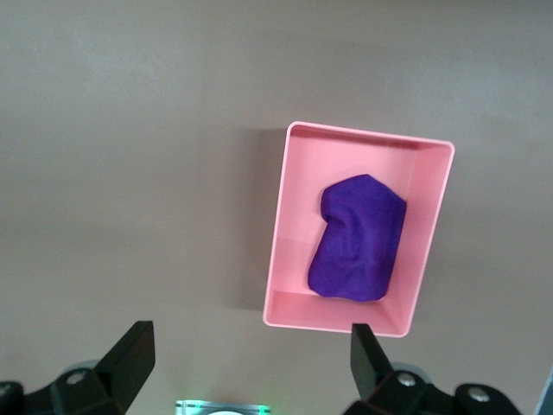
Only counting the approach direction, the pink bin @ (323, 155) is forward of the fingertip plane by 16.6 inches.
The off-center distance of the pink bin from the gripper centerline is 3.6 inches to the right.
In the wrist view, the vertical jog that puts the tool tip in line with the pink bin is 4.1 inches up.
